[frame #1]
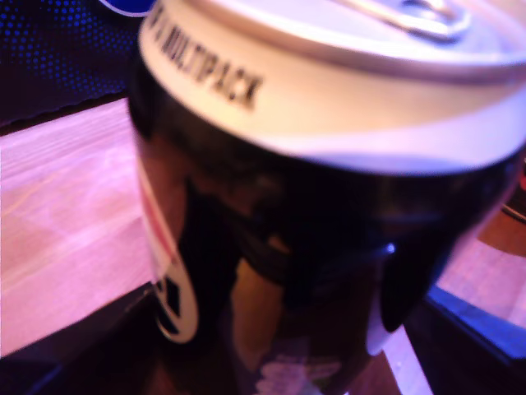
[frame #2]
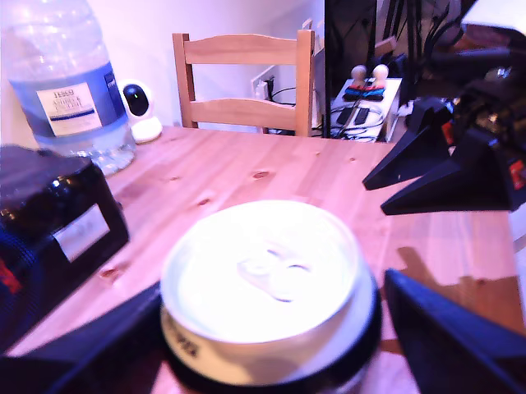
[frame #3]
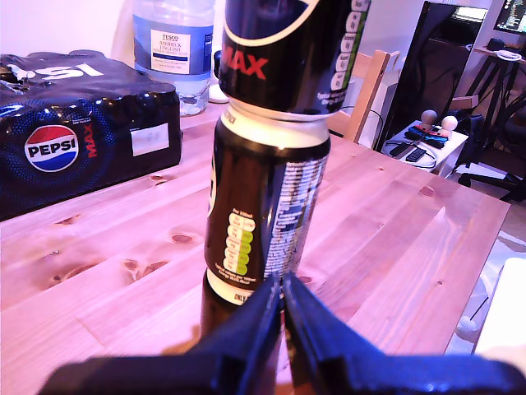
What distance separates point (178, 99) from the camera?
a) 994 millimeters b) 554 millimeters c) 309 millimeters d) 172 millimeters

b)

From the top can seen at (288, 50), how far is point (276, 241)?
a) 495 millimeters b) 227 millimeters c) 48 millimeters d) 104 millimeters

d)

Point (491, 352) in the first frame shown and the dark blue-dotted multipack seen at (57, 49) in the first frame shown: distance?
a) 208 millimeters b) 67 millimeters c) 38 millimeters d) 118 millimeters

a)

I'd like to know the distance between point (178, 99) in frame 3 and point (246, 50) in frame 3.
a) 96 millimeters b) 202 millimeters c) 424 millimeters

c)

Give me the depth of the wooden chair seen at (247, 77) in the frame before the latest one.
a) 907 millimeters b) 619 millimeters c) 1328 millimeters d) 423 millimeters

c)

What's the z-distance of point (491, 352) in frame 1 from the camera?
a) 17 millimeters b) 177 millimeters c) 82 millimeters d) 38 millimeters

c)

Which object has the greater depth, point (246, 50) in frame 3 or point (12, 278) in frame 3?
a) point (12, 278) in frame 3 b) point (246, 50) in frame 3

a)

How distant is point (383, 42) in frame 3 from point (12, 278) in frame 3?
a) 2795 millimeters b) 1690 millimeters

b)

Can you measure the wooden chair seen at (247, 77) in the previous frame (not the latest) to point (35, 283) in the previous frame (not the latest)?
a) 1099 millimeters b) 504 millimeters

a)

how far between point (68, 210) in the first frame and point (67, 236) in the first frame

14 millimeters.

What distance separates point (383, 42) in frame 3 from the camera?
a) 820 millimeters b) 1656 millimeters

b)

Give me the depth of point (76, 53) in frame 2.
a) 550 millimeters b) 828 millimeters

a)

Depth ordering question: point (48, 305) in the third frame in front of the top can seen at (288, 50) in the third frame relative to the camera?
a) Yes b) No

b)

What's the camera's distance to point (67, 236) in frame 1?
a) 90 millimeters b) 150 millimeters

b)

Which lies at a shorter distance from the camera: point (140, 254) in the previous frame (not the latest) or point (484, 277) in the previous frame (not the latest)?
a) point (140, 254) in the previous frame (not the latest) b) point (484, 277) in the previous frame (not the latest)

b)

